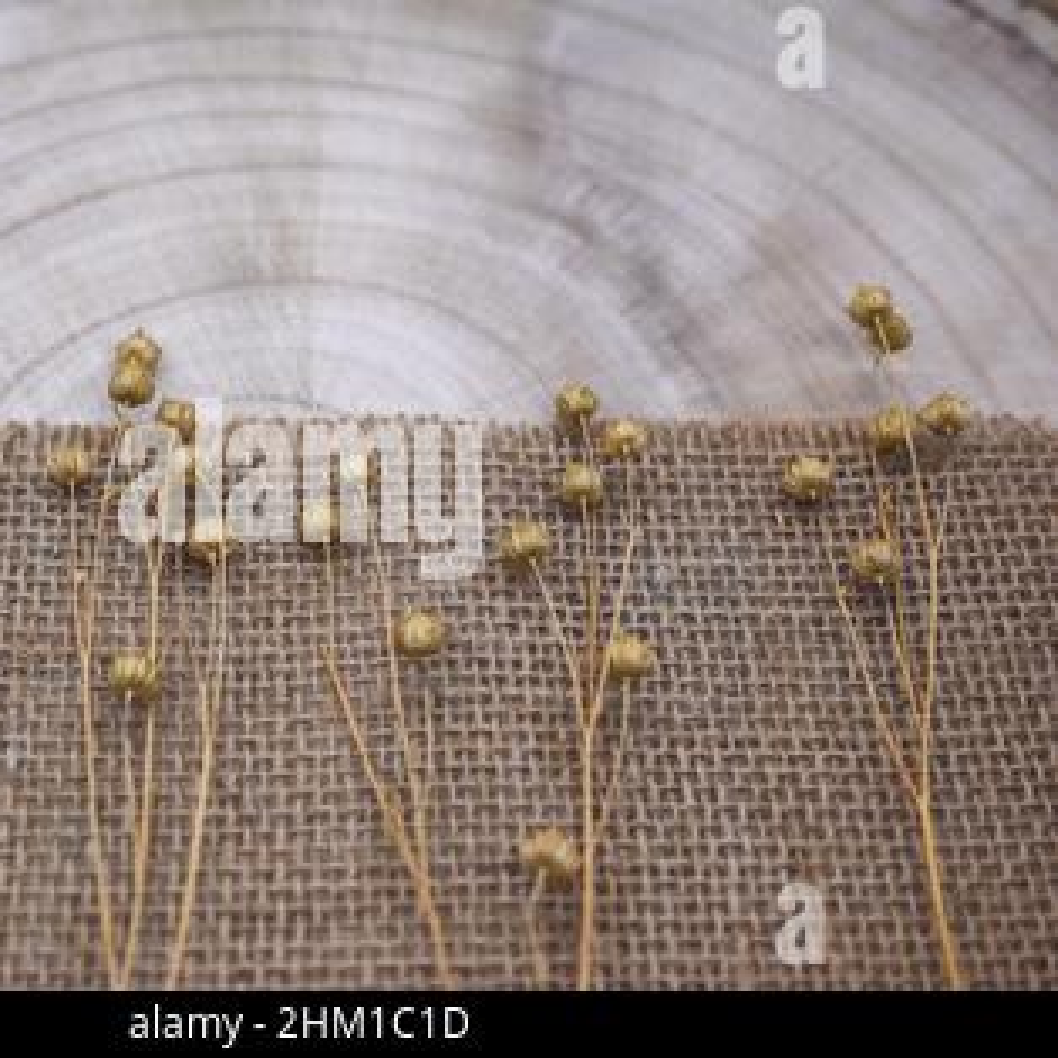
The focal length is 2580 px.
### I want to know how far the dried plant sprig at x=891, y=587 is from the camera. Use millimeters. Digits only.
375

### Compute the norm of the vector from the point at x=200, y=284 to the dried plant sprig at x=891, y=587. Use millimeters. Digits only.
115

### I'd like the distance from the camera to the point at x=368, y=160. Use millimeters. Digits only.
408

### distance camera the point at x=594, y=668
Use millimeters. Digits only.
368

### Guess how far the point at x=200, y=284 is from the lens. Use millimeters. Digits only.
402

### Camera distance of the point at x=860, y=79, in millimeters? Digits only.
406

